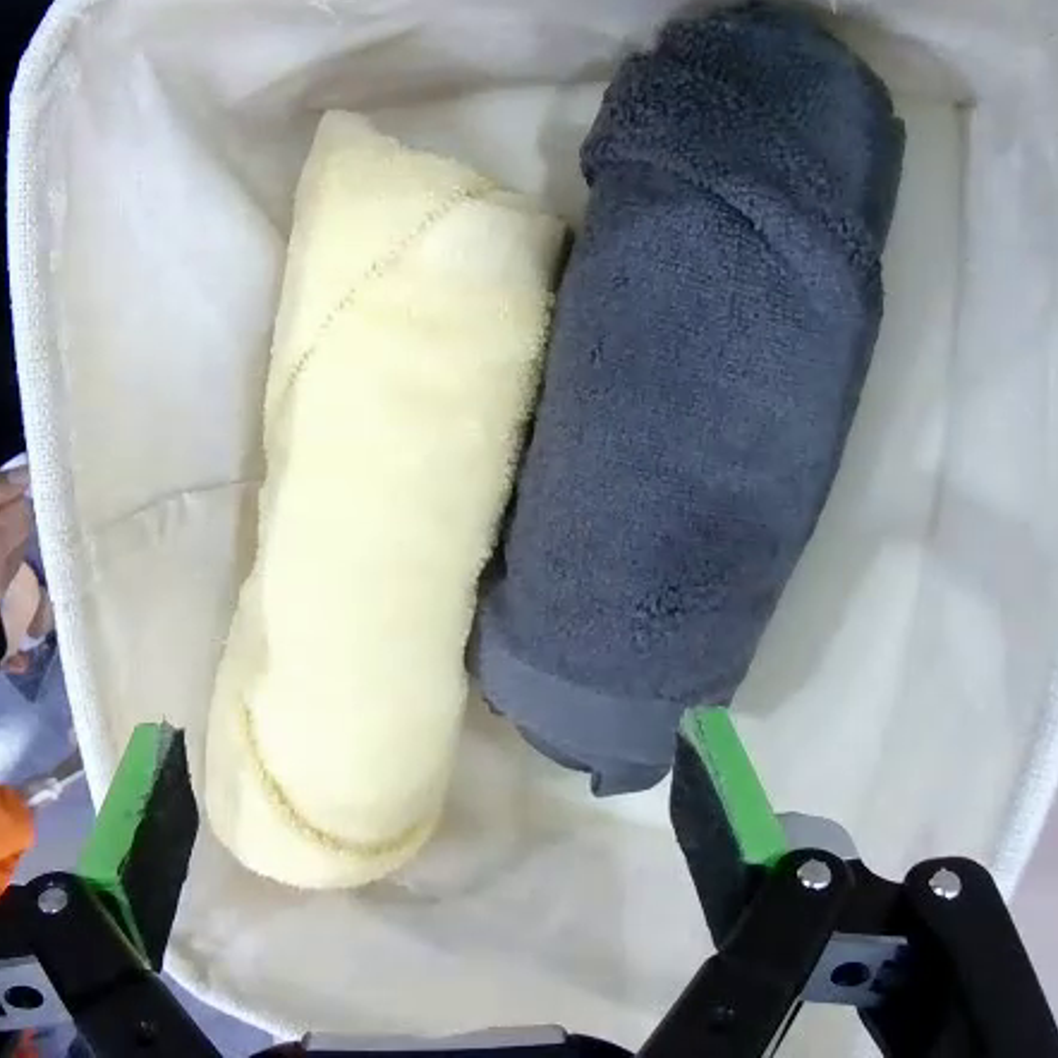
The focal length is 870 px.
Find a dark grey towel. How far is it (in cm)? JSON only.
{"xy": [697, 388], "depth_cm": 18.4}
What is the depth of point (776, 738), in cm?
27.2
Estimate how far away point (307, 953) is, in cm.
24.7
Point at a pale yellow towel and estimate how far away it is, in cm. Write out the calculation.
Location: (362, 487)
Edge pixels: (260, 490), (496, 529)
Apparent size = √((496 − 260)² + (529 − 490)²) = 239 px
Actual size ≈ 6.6 cm
Depth = focal length × actual size / apparent size = 870 × 6.6 / 239 = 24.0 cm
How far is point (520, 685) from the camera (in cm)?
22.4
